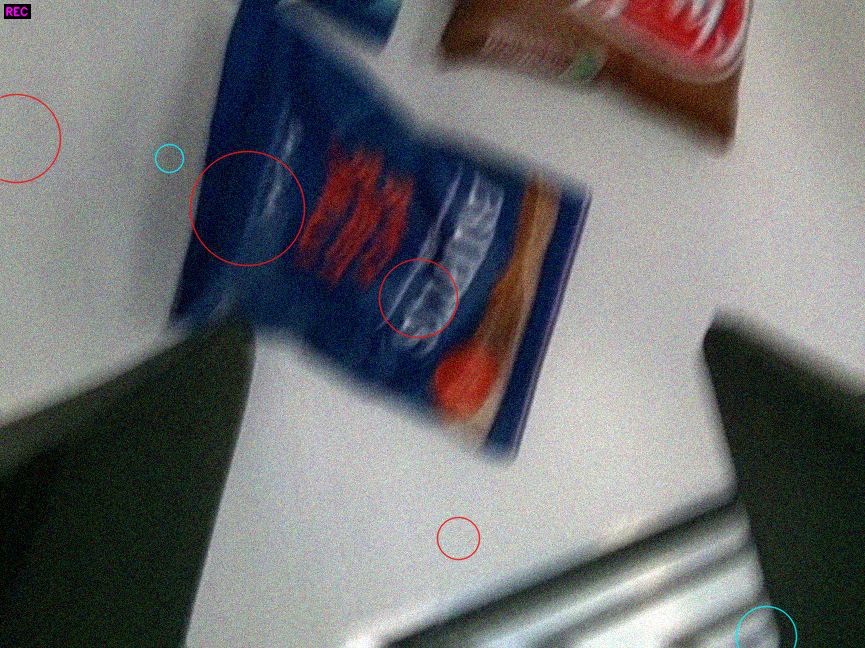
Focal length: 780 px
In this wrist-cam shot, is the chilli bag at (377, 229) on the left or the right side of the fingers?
left

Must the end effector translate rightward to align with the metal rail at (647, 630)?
yep

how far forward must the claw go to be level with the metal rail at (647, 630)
roughly 0.020 m

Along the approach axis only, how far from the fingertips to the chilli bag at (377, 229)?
roughly 0.128 m

